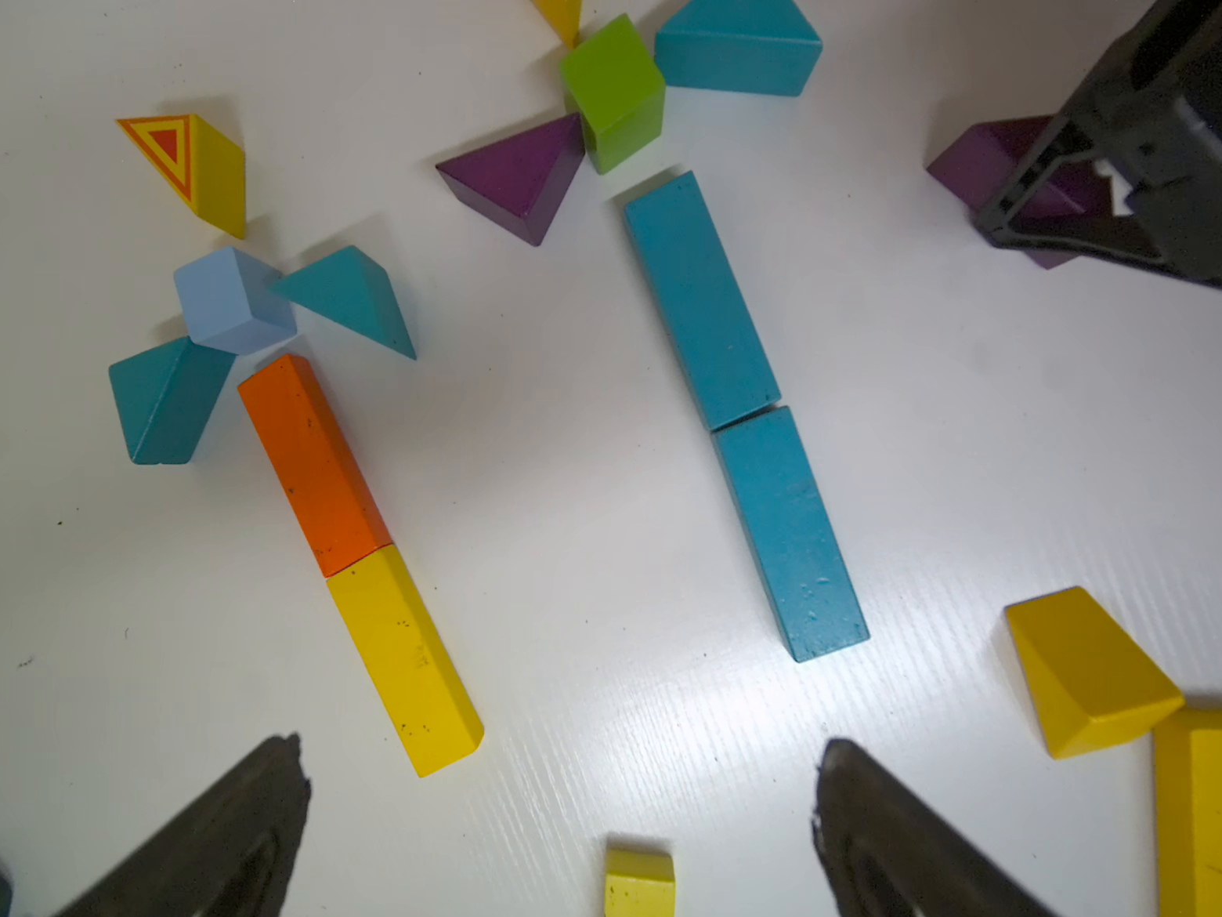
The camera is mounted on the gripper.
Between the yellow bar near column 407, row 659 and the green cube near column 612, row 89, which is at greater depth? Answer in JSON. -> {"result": "yellow bar"}
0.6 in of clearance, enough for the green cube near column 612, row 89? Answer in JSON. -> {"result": false}
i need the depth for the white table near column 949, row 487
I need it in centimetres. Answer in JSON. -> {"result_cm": 20.6}
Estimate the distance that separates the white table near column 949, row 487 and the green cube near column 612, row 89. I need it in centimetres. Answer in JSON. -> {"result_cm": 19.1}
